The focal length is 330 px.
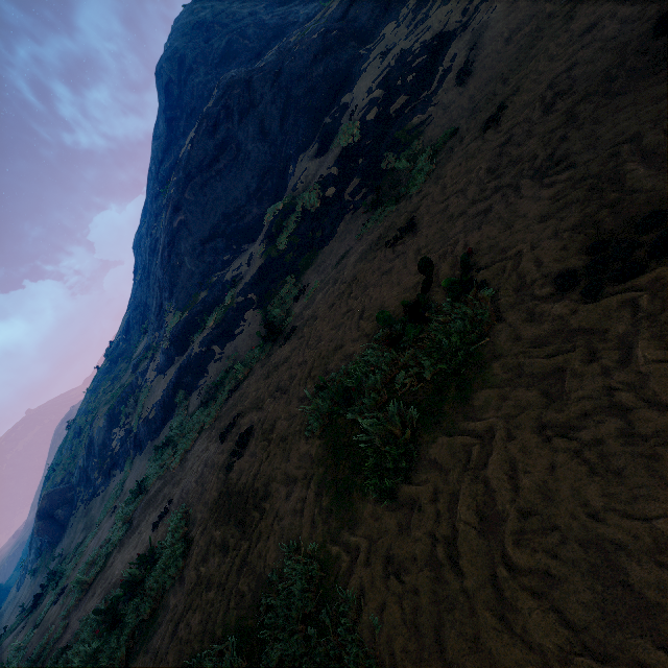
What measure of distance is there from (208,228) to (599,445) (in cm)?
2216

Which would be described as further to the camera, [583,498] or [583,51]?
[583,51]

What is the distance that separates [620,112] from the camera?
3.51 m

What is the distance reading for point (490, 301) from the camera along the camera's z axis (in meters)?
3.28

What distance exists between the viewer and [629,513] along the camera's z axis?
1521mm

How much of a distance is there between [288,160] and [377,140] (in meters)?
8.15

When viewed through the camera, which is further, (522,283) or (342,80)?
(342,80)

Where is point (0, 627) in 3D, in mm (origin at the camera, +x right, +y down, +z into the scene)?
(-26162, 23051, 26203)

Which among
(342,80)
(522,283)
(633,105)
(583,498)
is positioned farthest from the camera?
(342,80)

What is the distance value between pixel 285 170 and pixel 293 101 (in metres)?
3.46

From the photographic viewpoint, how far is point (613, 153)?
3.17m

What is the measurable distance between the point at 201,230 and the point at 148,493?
15305mm

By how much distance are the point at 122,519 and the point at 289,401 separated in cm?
933

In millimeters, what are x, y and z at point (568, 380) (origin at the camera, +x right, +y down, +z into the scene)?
(1498, 297, 2135)

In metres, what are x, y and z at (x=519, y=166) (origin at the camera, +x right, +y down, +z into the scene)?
(2.49, -2.26, 4.50)

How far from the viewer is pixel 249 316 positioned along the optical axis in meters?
14.2

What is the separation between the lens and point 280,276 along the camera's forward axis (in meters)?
13.7

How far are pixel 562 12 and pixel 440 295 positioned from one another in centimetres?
721

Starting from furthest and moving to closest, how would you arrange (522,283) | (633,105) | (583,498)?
(633,105) > (522,283) > (583,498)

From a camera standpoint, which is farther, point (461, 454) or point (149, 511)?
point (149, 511)

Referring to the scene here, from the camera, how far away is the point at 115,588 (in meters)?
7.45

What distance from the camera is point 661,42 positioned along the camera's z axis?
3660mm

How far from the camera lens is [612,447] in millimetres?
1726
